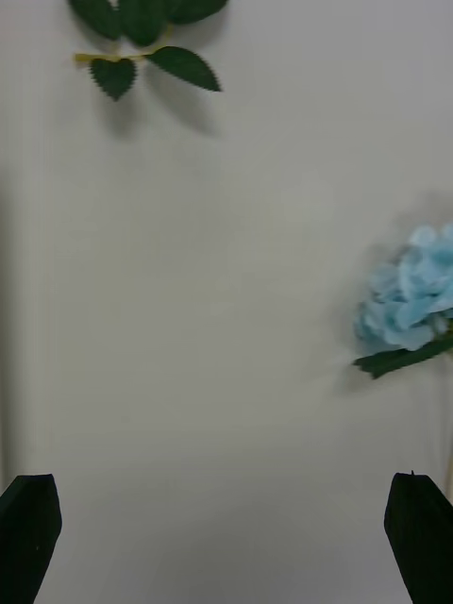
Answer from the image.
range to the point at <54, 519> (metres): 0.102
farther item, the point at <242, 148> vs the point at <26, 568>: point at <242, 148>
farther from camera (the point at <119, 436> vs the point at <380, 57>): point at <380, 57>
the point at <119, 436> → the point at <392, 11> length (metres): 0.435
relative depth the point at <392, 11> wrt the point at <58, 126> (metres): 0.105
